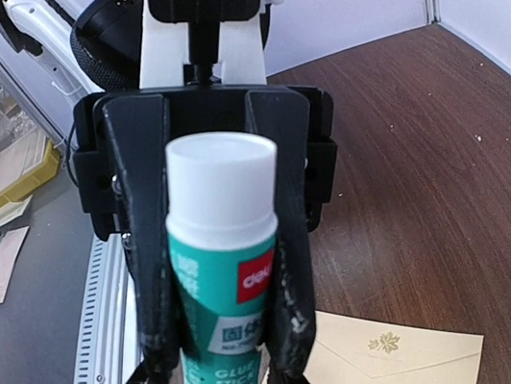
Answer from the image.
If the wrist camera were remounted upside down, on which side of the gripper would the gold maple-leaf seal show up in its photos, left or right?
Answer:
Left.
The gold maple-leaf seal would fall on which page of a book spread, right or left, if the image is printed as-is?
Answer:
Right.
